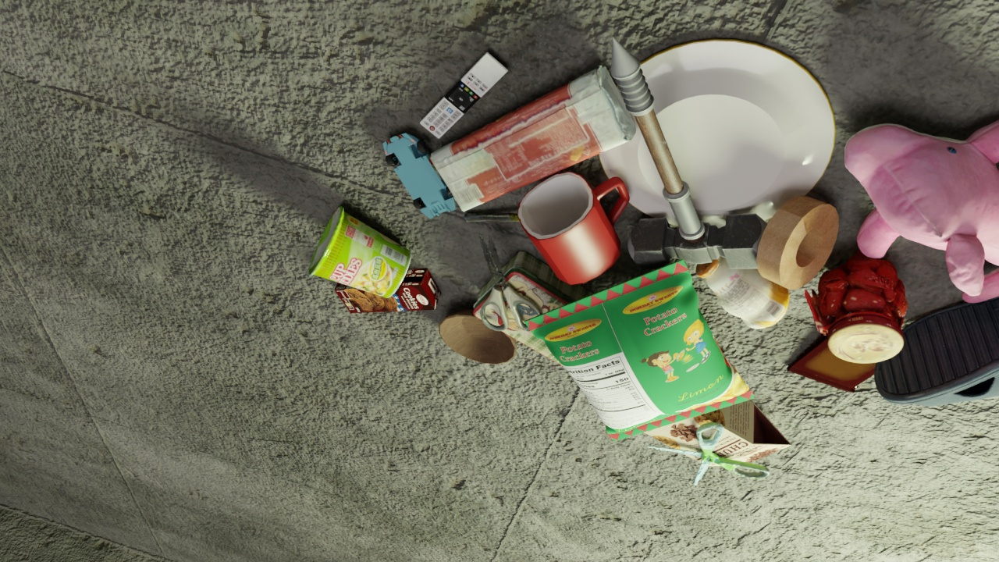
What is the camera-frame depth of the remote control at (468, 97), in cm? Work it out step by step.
Opposite edges: (428, 131), (498, 60)
Real size across the view ≈ 10.4 cm
Size in the image = √((498 - 428)² + (131 - 60)²) = 100 px
Focal length ≈ 720 px
Depth = focal length · real size / size in the image = 720 · 10.4 / 100 = 74.9 cm
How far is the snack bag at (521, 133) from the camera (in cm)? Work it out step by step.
Opposite edges: (447, 189), (622, 99)
Real size across the view ≈ 20.6 cm
Size in the image = √((622 - 447)² + (189 - 99)²) = 197 px
Depth = focal length · real size / size in the image = 720 · 20.6 / 197 = 75.3 cm
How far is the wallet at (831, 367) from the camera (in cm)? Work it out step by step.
Opposite edges: (804, 352), (871, 376)
Real size across the view ≈ 8.9 cm
Size in the image = √((871 - 804)² + (376 - 352)²) = 71 px
Depth = focal length · real size / size in the image = 720 · 8.9 / 71 = 90.3 cm
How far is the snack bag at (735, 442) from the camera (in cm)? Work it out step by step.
Opposite edges: (645, 433), (789, 445)
Real size across the view ≈ 20.7 cm
Size in the image = √((789 - 645)² + (445 - 433)²) = 144 px
Depth = focal length · real size / size in the image = 720 · 20.7 / 144 = 103.5 cm
